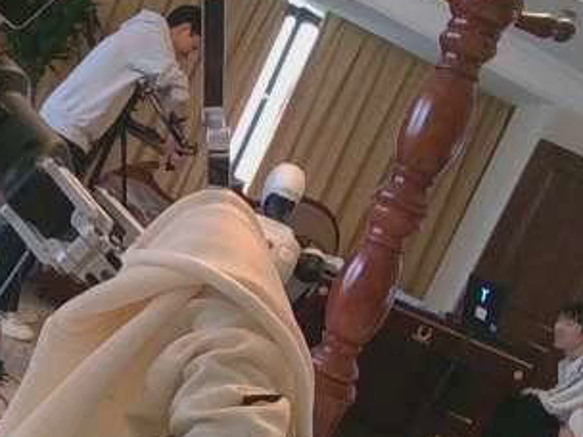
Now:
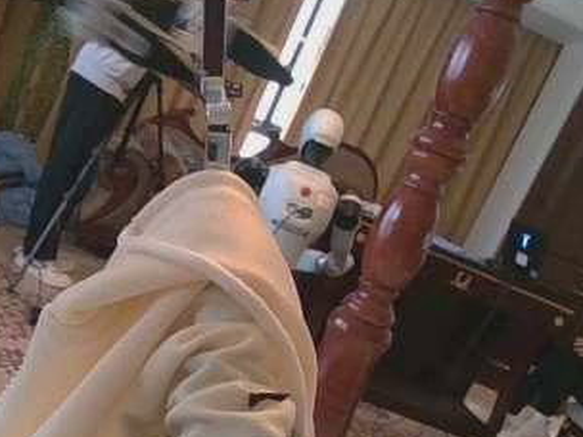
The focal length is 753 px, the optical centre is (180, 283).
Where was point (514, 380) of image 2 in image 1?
[476, 434]
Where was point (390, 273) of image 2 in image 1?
[353, 326]
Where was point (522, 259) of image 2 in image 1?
[481, 313]
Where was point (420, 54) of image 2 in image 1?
[380, 113]
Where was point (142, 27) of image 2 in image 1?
moved
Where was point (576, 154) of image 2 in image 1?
[530, 211]
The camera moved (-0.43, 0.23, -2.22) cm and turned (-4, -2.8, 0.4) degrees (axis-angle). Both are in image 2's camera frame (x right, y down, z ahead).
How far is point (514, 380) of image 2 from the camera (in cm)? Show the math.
In image 1: (476, 434)
Lens distortion: small
Without the rotation = (476, 434) rotated by (4, 2.8, -0.4) degrees = (517, 380)
Parallax in x = 517 − 514 = 3 px, too small to triangulate
Depth by eye ≈ 360.3 cm
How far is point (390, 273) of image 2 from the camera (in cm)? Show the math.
In image 1: (353, 326)
Lens distortion: small
Without the rotation = (353, 326) rotated by (4, 2.8, -0.4) degrees = (392, 272)
Parallax in x = 392 − 390 = 2 px, too small to triangulate
Depth by eye ≈ 100.4 cm
